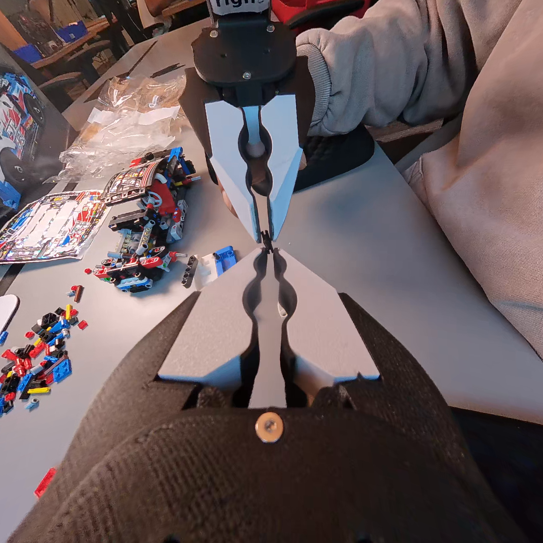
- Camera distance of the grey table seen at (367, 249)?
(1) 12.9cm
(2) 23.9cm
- (2)
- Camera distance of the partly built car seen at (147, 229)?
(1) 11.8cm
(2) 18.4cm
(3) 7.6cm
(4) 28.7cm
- (4)
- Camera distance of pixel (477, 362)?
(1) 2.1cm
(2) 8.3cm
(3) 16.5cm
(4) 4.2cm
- (3)
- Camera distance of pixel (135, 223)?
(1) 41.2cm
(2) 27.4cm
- (2)
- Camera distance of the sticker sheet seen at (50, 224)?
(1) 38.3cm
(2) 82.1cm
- (1)
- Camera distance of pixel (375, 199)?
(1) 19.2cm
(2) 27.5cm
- (2)
